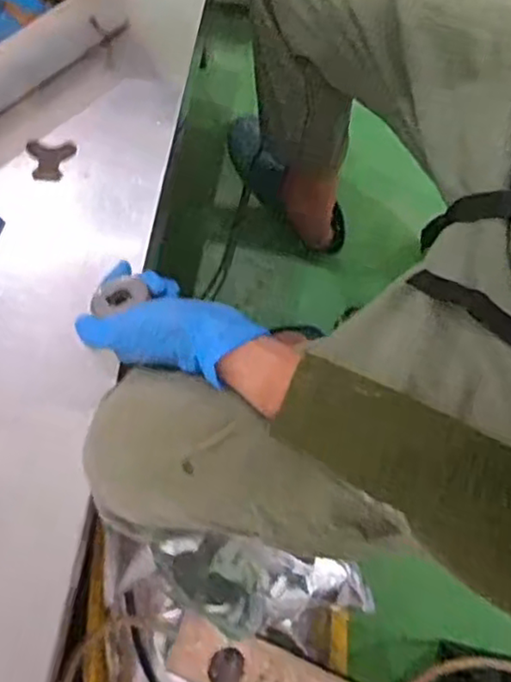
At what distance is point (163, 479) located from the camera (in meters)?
0.485

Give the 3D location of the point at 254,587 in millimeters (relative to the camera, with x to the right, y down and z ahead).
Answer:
(-6, 235, 752)

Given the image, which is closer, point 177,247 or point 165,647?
point 165,647

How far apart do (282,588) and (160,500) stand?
0.310 meters

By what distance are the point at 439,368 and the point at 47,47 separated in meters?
0.447

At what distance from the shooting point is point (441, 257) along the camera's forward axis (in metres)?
0.571

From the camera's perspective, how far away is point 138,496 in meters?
0.498

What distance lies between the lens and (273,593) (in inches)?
29.86

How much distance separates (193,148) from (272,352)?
67.6cm

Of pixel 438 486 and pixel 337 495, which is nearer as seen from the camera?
pixel 438 486

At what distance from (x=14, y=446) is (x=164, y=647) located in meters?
0.264

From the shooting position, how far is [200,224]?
108.5 cm

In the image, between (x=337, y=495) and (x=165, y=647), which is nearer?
(x=337, y=495)

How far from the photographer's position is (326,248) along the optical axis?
42.71 inches

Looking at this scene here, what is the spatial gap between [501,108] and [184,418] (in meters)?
0.389

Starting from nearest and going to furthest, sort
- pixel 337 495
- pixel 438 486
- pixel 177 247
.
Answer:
pixel 438 486 → pixel 337 495 → pixel 177 247

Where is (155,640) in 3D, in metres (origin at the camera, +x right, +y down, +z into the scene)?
(-0.109, 0.289, 0.762)

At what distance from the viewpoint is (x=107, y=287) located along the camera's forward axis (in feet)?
1.737

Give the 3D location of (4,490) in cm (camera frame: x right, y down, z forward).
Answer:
(-24.4, 13.2, 65.9)

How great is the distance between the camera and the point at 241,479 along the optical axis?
0.494 metres

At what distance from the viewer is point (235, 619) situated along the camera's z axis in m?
0.703

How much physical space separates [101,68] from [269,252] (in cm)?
52.3

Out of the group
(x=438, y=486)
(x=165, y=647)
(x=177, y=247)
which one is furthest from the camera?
(x=177, y=247)
